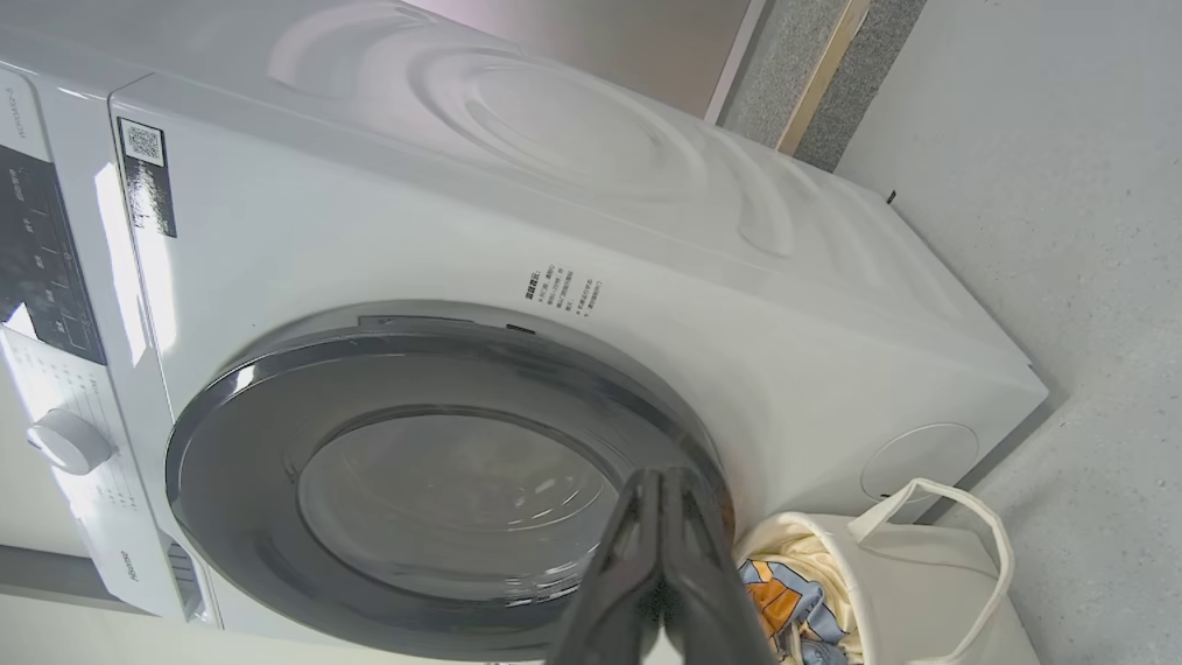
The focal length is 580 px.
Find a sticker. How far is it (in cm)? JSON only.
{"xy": [146, 158], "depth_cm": 32.6}
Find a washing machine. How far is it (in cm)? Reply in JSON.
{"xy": [400, 286], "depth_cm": 39.0}
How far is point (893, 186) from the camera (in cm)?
85.0
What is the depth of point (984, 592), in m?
0.49
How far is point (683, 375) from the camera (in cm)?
46.1
